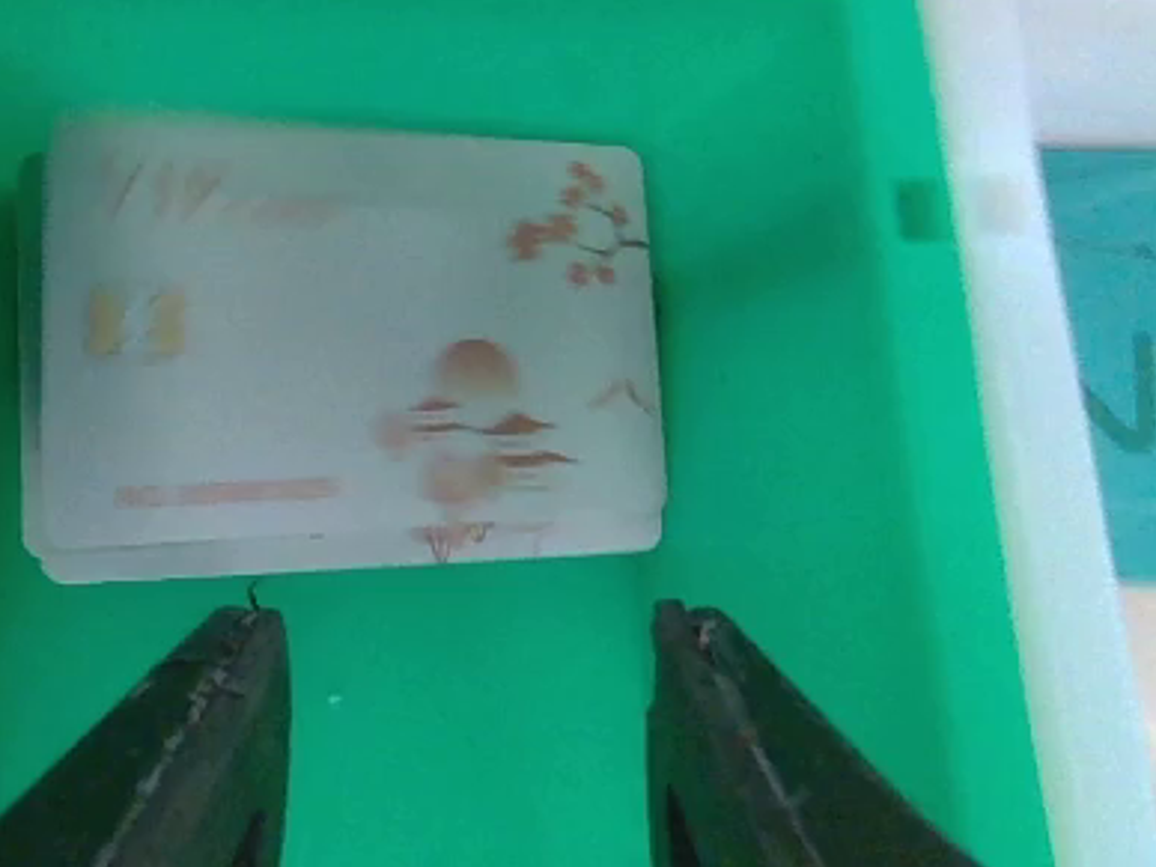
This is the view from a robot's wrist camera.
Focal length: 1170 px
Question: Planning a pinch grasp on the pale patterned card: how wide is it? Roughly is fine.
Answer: Close to 60 mm.

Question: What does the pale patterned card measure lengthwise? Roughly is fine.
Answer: It's 86 mm long.

